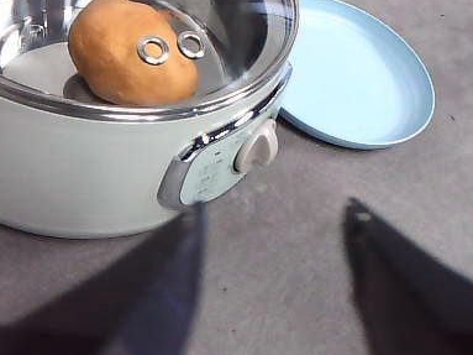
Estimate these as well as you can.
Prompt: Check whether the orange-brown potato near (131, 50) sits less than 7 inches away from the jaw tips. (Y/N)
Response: N

